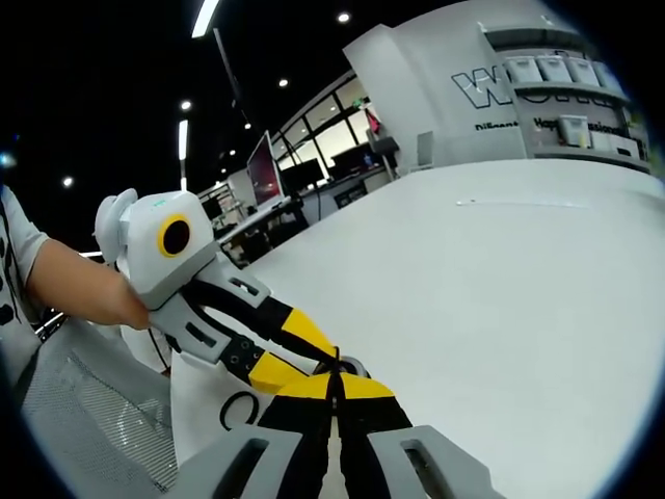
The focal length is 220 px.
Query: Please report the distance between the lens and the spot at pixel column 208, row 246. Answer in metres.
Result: 0.145
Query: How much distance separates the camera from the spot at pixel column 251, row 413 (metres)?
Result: 0.143
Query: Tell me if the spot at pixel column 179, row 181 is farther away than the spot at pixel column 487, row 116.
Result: yes
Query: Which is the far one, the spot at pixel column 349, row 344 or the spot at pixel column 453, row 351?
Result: spot at pixel column 349, row 344
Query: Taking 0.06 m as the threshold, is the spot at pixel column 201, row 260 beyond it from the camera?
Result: yes
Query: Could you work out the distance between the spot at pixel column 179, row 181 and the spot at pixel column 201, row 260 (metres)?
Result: 5.059
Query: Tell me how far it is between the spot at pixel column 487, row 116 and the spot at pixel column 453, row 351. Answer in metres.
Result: 2.567
